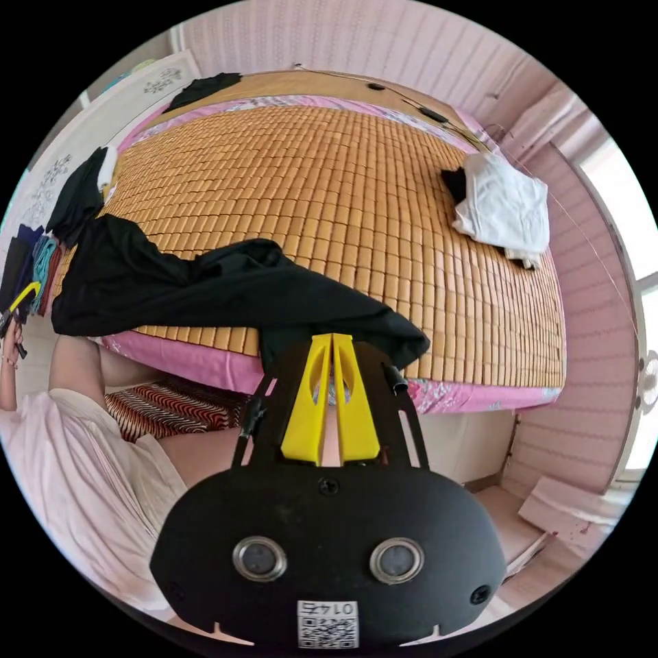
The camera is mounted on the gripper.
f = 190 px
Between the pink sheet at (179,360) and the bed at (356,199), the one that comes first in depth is the pink sheet.
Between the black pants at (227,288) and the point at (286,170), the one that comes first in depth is the black pants at (227,288).
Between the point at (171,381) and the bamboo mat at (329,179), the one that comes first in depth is the bamboo mat at (329,179).
